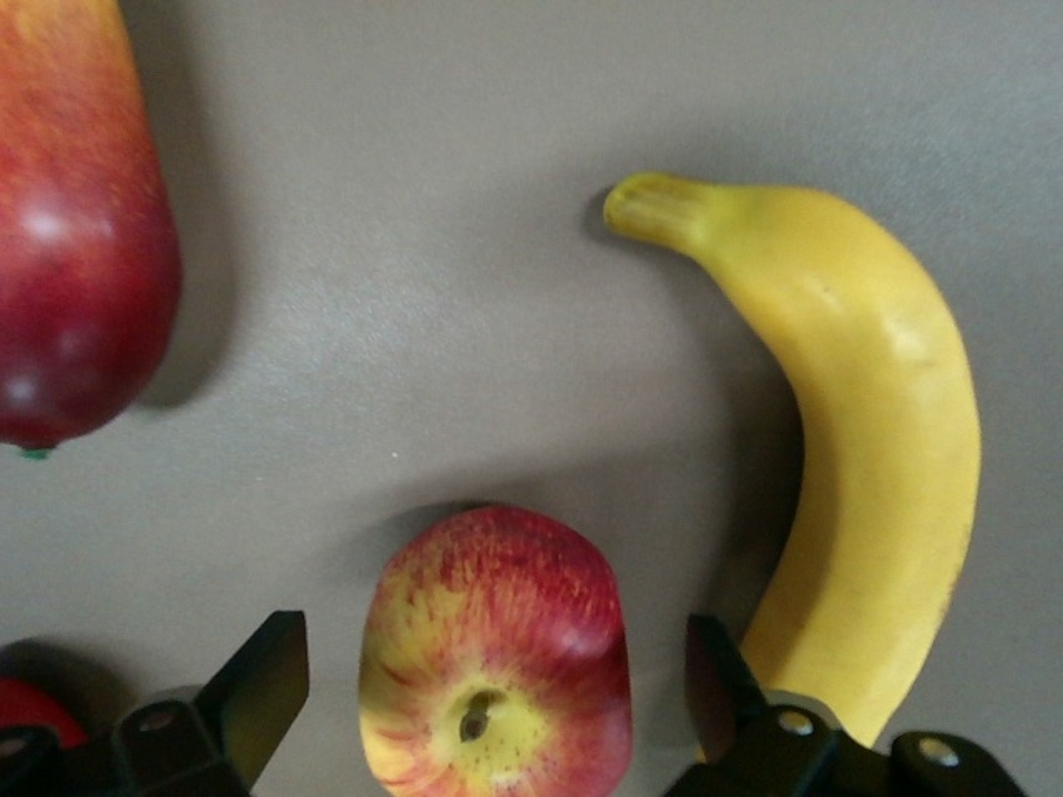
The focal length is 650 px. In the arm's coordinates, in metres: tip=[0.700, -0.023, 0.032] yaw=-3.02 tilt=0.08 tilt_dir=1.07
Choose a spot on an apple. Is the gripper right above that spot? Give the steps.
Apple: at (495, 684)
Going straight down, the gripper lands at: (496, 648)
Gap right in the picture ≈ 0.003 m
Gap up in the picture ≈ 0.007 m (measured parallel to the ground, though from here the point appears below the landing spot)
Picture right, in the arm's axes = (cos(yaw), sin(yaw)) = (cos(-3.02), sin(-3.02)) = (-0.993, -0.121)
Picture up, in the arm's axes = (-sin(yaw), cos(yaw)) = (0.121, -0.993)
Move = gap right × picture right + gap up × picture up = 0.003 × (-0.993, -0.121) + 0.007 × (0.121, -0.993) = (-0.002, -0.007) m
New position = tip + move = (0.700, -0.023) + (-0.002, -0.007) = (0.698, -0.030) m
Distance to move = √((-0.002)² + (-0.007)²) = 0.007 m
Lined up (within 0.02 m)? 0.007 < 0.02, so yes
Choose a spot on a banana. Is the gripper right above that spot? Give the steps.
Banana: at (857, 327)
Going straight down, the gripper lands at: (496, 648)
Gap right in the picture ≈ 0.086 m
Gap up in the picture ≈ 0.080 m
Picture right, in the arm's axes = (cos(yaw), sin(yaw)) = (cos(-3.02), sin(-3.02)) = (-0.993, -0.121)
Picture up, in the arm's axes = (-sin(yaw), cos(yaw)) = (0.121, -0.993)
Move = gap right × picture right + gap up × picture up = 0.086 × (-0.993, -0.121) + 0.080 × (0.121, -0.993) = (-0.076, -0.090) m
New position = tip + move = (0.700, -0.023) + (-0.076, -0.090) = (0.624, -0.113) m
Distance to move = √((-0.076)² + (-0.090)²) = 0.118 m
Lined up (within 0.02 m)? 0.118 ≥ 0.02, so no
